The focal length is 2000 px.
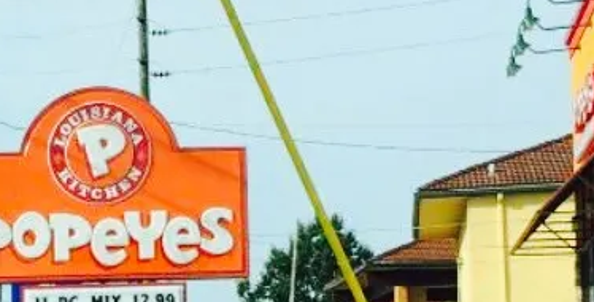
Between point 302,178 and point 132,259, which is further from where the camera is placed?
point 132,259

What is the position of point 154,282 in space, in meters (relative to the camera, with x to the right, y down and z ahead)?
(-1.85, 1.71, 26.13)

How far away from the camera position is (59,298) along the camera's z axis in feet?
85.8

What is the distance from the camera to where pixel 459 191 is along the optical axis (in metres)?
42.7

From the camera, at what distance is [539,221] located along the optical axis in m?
26.6

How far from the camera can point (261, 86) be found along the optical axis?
5.58 m

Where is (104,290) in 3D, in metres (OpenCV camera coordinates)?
(-2.50, 1.80, 26.00)

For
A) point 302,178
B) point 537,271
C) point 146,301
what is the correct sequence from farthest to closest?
point 537,271 > point 146,301 > point 302,178

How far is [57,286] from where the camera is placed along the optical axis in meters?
26.2

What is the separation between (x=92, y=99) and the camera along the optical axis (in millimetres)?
26632

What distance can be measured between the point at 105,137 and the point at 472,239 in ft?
57.4

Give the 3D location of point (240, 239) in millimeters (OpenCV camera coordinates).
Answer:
(-743, 1162, 26429)

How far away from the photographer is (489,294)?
4301 cm

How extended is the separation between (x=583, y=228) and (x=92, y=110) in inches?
278

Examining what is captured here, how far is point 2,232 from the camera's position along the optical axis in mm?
26706

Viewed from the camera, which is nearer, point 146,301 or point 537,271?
point 146,301

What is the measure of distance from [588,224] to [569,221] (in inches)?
50.7

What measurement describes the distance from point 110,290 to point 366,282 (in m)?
21.5

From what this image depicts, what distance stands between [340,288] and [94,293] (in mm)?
25936

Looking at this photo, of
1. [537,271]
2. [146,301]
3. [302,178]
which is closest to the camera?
[302,178]

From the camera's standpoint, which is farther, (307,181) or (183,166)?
(183,166)

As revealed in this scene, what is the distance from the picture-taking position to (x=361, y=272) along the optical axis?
46.3m

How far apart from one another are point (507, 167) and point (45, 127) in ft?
61.9
